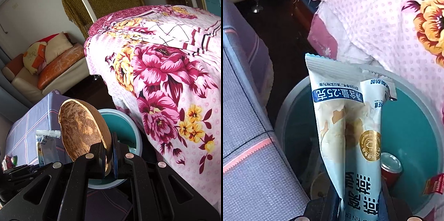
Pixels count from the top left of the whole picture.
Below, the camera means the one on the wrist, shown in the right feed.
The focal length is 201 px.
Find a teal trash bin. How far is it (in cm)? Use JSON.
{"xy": [413, 132], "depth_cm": 33.1}
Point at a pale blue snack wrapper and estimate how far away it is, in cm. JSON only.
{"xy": [348, 138], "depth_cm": 10.7}
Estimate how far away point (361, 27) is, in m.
0.345
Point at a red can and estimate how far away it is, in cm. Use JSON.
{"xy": [391, 166], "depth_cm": 36.6}
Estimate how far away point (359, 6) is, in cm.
33.2
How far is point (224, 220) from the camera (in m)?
0.115
